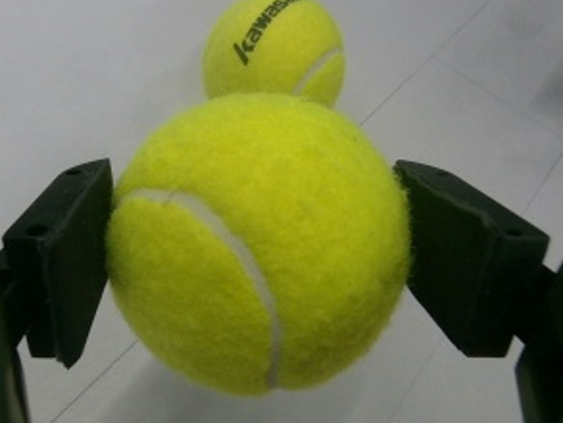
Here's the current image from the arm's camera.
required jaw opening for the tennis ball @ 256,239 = 2.6 inches.
